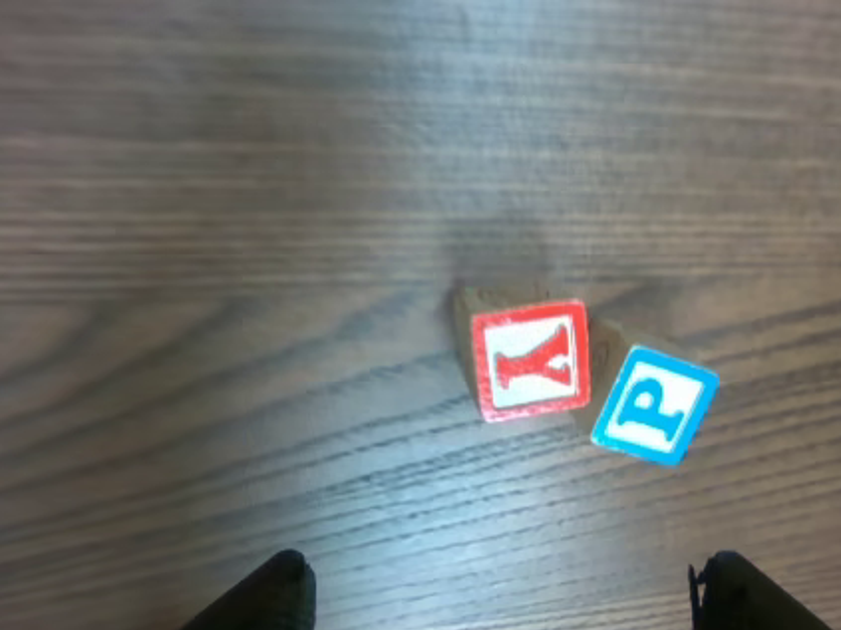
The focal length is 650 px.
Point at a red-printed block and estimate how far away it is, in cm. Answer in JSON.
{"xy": [529, 340], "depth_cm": 16.4}
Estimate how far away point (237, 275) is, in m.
0.174
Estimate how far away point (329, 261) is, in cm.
17.7
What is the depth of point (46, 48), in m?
0.148
